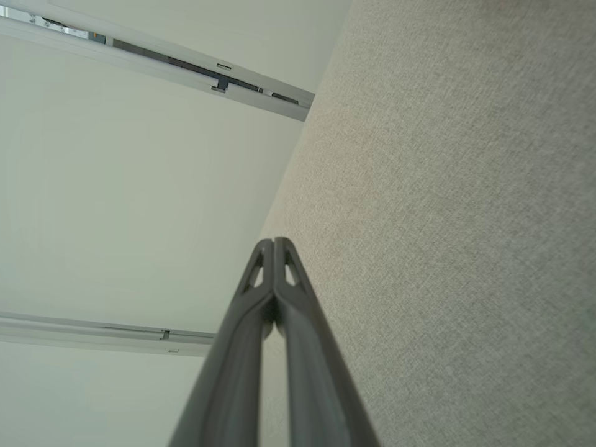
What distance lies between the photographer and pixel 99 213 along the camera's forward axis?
34.03 inches

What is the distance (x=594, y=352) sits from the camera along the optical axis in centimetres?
12.8

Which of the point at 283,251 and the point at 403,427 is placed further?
the point at 403,427

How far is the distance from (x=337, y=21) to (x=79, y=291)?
117.2 cm

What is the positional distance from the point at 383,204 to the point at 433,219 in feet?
0.152

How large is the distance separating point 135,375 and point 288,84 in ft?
3.538

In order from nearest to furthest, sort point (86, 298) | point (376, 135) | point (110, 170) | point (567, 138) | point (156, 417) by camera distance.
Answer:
point (567, 138), point (376, 135), point (110, 170), point (156, 417), point (86, 298)

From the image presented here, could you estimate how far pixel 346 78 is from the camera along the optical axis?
0.342 m

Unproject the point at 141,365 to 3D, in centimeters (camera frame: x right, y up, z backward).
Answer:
(-57.0, -52.1, -105.2)

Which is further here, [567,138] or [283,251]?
[567,138]

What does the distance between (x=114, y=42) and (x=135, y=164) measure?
30.4cm

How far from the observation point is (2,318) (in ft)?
3.192

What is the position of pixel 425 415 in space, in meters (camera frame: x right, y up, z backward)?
(0.075, -0.113, -0.187)

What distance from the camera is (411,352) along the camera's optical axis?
19.9 cm

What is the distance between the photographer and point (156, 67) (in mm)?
686

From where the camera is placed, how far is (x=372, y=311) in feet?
0.763

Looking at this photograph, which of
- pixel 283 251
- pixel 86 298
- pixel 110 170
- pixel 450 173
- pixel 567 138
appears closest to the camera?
pixel 283 251

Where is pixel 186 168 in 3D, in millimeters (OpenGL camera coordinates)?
(-321, 158, -847)

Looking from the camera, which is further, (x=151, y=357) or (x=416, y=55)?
(x=151, y=357)

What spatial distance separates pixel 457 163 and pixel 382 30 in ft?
0.577

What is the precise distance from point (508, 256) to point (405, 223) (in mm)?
68

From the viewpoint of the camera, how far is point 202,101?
756mm

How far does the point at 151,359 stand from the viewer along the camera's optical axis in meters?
1.086
